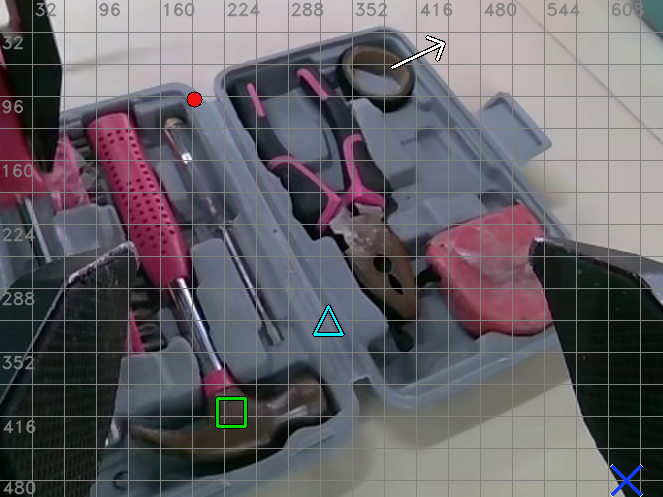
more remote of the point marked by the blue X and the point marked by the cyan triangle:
point marked by the cyan triangle
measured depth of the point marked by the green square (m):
0.22
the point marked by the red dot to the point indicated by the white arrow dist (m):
0.17
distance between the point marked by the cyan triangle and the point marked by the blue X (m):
0.17
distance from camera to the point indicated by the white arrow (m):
0.36
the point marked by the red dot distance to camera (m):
0.30
